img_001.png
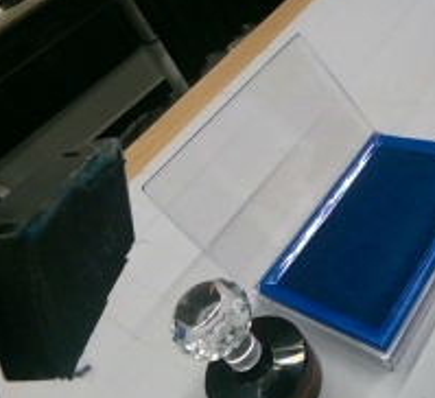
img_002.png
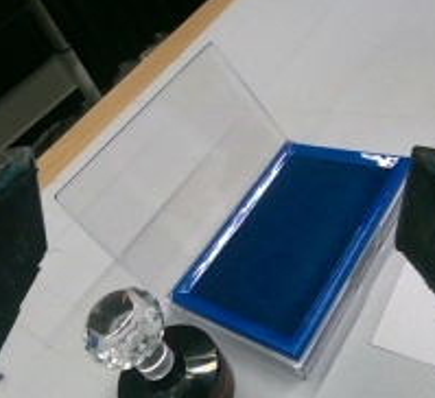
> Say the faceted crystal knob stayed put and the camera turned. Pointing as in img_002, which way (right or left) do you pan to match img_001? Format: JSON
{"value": "left"}
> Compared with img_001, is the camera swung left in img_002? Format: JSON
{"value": "no"}
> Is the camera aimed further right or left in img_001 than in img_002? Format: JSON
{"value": "left"}
